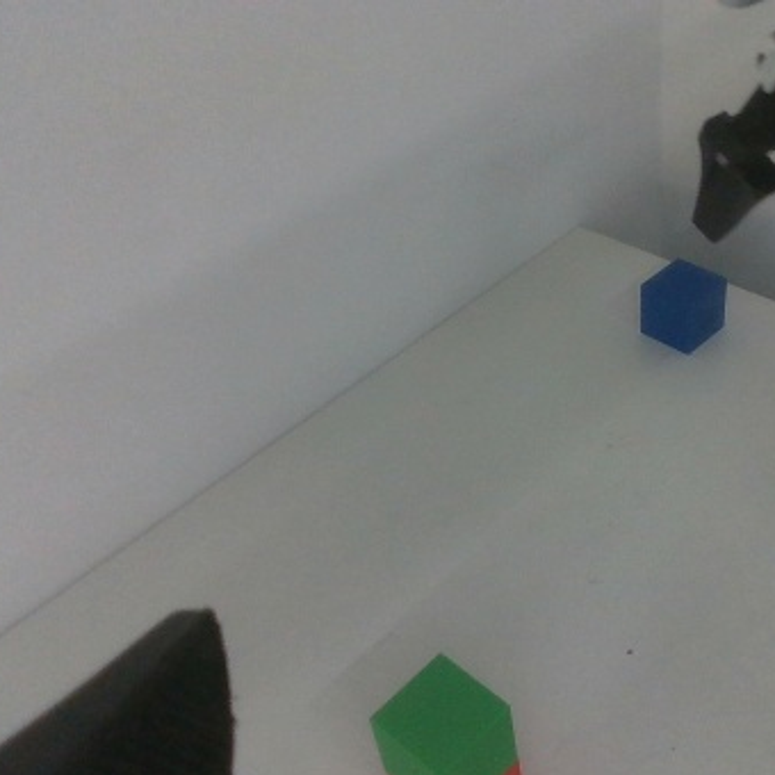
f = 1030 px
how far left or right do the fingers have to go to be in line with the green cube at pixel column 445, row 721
1.5 in left.
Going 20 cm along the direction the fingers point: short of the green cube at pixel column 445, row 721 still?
Yes.
